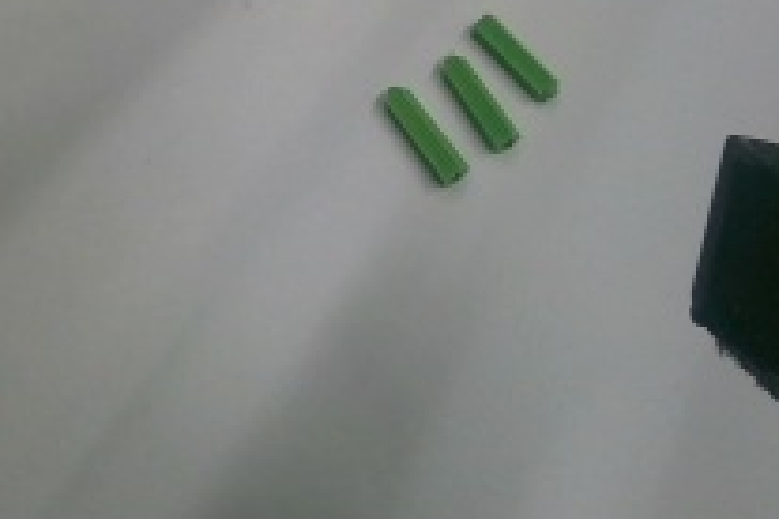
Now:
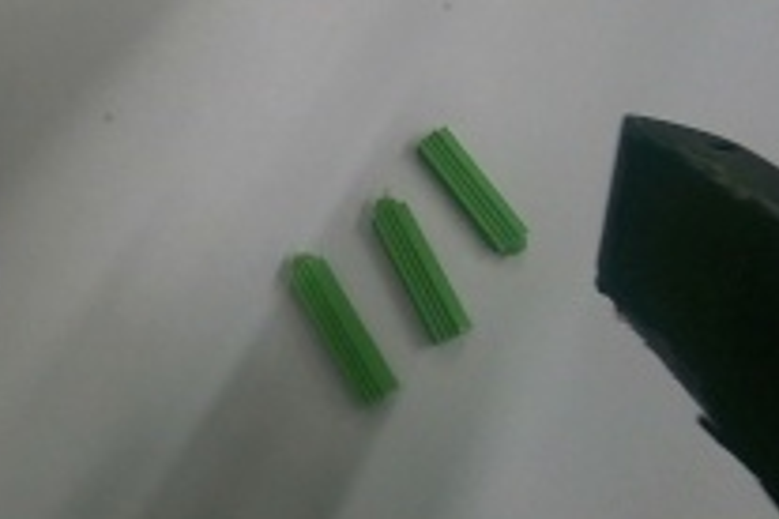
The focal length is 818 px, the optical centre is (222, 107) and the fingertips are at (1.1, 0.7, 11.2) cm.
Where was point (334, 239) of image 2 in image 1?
[415, 80]
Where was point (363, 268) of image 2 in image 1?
[436, 100]
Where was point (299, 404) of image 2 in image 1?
[387, 191]
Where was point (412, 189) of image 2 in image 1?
[470, 54]
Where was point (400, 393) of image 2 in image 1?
[471, 179]
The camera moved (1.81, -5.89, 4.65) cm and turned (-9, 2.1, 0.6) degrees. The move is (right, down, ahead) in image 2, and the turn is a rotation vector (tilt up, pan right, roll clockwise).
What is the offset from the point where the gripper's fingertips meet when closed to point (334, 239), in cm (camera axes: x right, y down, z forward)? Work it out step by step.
Match in image 1: (415, 80)
Lens distortion: small
Without the rotation = (415, 80) rotated by (9, -2.1, -0.6) degrees = (386, -52)
Disparity in y = -52 - 239 = -291 px
Pixels from centre = -52 - 107 = -159 px
Depth = (focal length * move down - pixels from centre * move ahead) / disparity = (818 * (-5.89) - (-159) * 4.65) / (-291) = (-4818.02 - (-739.35)) / (-291) = -4078.67 / (-291) = 14.0 cm
Right of the camera = (x - centre x) * depth / focal length = (334 - 222) * 14.0 / 818 = 1.9 cm
Down from the camera = (y - centre y) * depth / focal length = (239 - 107) * 14.0 / 818 = 2.3 cm
From the fingertips = (right, down, depth) - fingertips = (1.9, 2.3, 14.0) - (1.1, 0.7, 11.2) = (0.8, 1.6, 2.8) cm
Between the fingers? no
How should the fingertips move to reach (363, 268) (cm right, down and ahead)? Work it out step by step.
Match in image 1: (436, 100)
Lens distortion: small
Without the rotation = (436, 100) rotated by (9, -2.1, -0.6) degrees = (406, -31)
Disparity in y = -31 - 268 = -299 px
Pixels from centre = -31 - 107 = -138 px
Depth = (focal length * move down - pixels from centre * move ahead) / disparity = (818 * (-5.89) - (-138) * 4.65) / (-299) = (-4818.02 - (-641.7)) / (-299) = -4176.32 / (-299) = 14.0 cm
Right of the camera = (x - centre x) * depth / focal length = (363 - 222) * 14.0 / 818 = 2.4 cm
Down from the camera = (y - centre y) * depth / focal length = (268 - 107) * 14.0 / 818 = 2.8 cm
From the fingertips = (right, down, depth) - fingertips = (2.4, 2.8, 14.0) - (1.1, 0.7, 11.2) = (1.3, 2.1, 2.8) cm
Between the fingers? no
